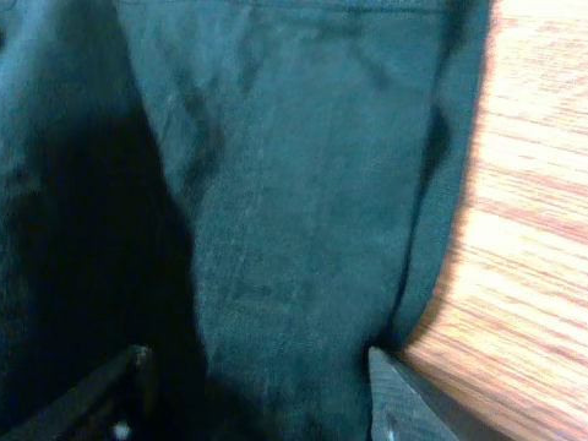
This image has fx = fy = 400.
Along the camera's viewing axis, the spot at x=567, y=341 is 89 mm out.
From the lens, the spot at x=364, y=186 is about 106 mm away.
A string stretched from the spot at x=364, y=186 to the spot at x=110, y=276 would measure 76 mm.
